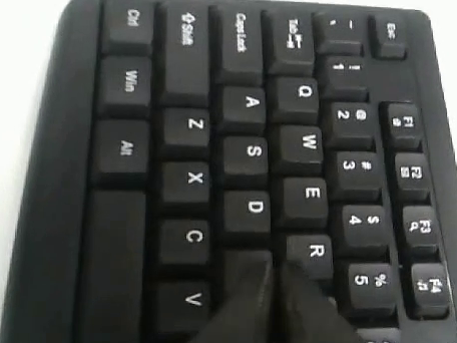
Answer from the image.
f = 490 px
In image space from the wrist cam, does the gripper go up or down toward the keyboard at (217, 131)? up
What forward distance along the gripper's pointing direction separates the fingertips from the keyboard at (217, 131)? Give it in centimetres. 5.9 cm
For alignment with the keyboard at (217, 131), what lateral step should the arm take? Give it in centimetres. 1.8 cm left
